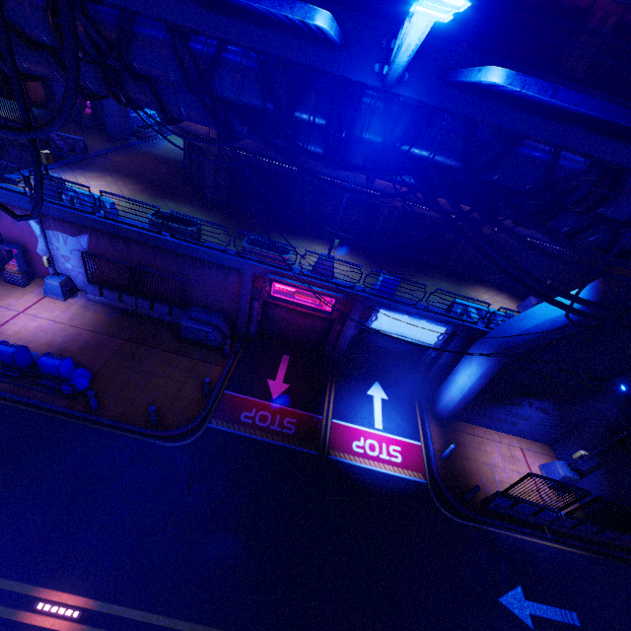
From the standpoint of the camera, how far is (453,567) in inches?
439

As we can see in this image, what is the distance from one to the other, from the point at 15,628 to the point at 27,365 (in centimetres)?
856

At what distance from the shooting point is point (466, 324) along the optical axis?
1454 centimetres

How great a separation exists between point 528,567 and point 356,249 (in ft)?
52.5

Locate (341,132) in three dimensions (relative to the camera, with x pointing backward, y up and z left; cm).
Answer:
(-596, 346, -49)

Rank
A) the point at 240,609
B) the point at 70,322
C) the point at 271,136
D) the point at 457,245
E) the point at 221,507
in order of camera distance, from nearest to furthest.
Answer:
the point at 271,136 < the point at 240,609 < the point at 221,507 < the point at 70,322 < the point at 457,245

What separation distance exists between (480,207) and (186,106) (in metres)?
6.76

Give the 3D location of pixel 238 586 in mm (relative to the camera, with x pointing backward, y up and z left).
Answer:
(-9383, -8049, 2302)

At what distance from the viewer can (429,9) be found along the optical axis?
1.99m

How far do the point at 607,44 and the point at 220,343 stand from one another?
2121cm

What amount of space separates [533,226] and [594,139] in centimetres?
276

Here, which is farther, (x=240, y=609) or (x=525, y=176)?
(x=240, y=609)

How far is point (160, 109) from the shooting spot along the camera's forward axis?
6938 millimetres

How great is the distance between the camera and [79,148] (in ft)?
63.7

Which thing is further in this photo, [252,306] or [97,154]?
[97,154]

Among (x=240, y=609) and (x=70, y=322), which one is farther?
(x=70, y=322)

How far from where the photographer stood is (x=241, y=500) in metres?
11.1

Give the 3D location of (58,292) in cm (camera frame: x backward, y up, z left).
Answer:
(-1566, 115, 1275)

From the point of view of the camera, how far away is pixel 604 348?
40.9 feet

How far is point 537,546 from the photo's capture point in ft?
40.8

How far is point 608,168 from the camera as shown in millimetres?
5164

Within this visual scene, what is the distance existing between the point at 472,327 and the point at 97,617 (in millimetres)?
16190

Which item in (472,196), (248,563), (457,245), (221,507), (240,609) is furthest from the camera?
(457,245)
